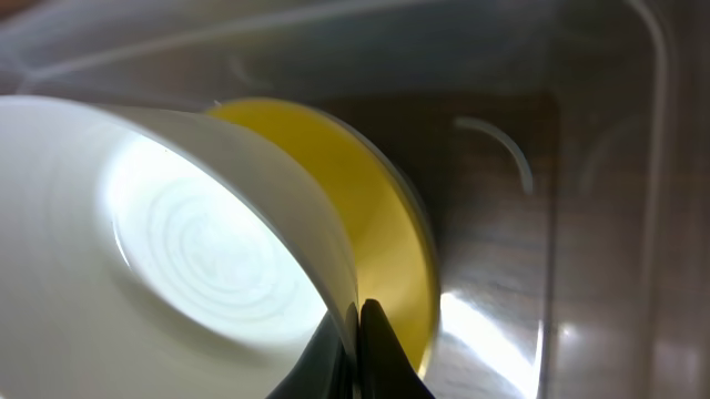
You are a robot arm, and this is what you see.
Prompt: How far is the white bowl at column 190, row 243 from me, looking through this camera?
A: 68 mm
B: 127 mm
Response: B

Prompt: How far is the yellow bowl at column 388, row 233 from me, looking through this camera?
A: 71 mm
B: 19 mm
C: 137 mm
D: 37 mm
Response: C

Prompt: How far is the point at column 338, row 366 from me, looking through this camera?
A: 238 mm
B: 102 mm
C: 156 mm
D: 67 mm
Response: D

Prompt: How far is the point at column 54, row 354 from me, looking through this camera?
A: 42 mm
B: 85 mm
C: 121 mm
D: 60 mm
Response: C

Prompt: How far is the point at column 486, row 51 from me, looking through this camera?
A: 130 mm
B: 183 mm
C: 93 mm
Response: A

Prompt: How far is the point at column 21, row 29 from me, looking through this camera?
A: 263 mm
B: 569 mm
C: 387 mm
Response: A

